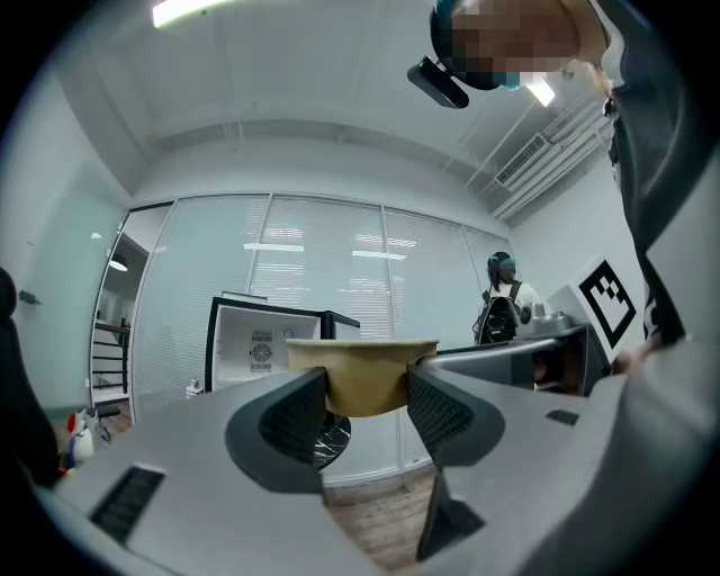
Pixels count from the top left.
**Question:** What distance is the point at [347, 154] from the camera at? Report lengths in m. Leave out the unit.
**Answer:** 1.756

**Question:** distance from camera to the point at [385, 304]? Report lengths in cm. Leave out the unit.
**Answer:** 131.2

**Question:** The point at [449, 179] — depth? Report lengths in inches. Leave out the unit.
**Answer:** 85.7

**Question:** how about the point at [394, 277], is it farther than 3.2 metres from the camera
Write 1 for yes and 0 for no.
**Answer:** 0

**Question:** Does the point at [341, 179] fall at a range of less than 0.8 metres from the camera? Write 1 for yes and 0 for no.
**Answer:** 0

